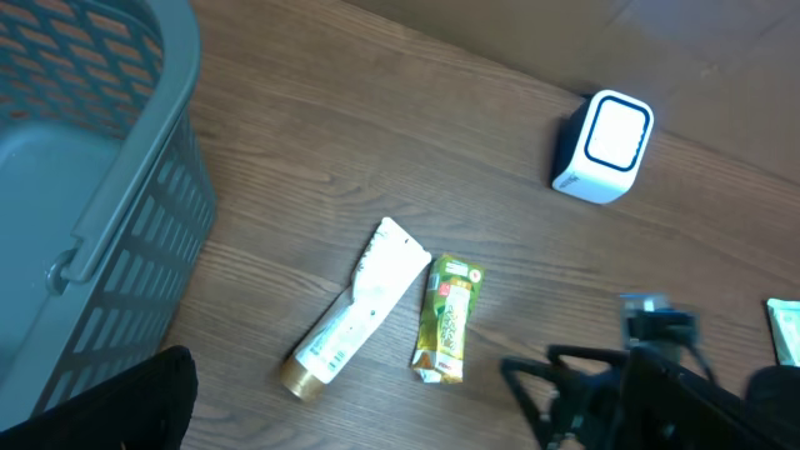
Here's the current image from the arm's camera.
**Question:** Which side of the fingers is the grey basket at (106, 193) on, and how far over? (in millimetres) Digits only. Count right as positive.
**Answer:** -142

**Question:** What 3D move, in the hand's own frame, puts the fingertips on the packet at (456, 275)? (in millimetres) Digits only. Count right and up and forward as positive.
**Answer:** [61, -177, 314]

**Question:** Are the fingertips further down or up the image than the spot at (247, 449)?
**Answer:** up

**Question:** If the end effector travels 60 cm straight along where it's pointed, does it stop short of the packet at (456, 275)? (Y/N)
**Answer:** N

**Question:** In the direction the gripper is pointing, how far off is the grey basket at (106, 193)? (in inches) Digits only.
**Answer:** 4.4

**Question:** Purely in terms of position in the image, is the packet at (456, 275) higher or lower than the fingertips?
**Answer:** higher

